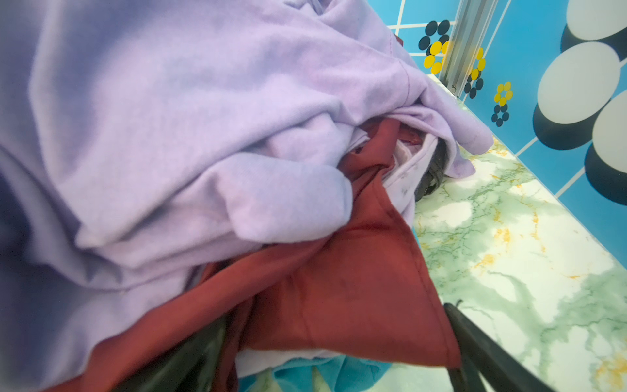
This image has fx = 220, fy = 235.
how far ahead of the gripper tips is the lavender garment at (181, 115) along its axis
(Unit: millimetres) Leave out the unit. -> 8
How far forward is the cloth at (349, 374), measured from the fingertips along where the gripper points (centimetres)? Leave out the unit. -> 0.9
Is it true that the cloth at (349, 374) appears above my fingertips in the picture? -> no
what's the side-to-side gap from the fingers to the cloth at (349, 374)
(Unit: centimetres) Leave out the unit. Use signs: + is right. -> 1.3
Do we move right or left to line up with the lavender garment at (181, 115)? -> left
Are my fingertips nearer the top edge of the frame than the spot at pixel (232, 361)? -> yes
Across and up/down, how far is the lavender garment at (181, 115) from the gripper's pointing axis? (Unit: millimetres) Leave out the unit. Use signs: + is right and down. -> (-44, -77)
